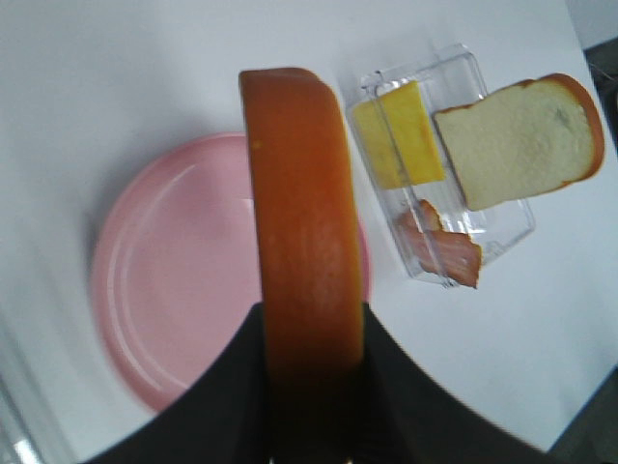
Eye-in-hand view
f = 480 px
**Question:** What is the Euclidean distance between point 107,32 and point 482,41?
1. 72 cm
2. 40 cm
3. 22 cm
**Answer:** 2.

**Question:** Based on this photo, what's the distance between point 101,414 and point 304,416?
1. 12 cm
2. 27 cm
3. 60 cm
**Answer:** 2.

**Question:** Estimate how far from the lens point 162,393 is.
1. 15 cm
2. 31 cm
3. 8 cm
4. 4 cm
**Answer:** 2.

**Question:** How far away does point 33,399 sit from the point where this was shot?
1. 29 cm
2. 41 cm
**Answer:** 1.

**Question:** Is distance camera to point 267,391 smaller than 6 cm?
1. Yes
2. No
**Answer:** 2.

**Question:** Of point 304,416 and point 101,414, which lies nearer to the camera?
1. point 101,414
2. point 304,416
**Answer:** 2.

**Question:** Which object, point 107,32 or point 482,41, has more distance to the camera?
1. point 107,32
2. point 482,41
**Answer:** 2.

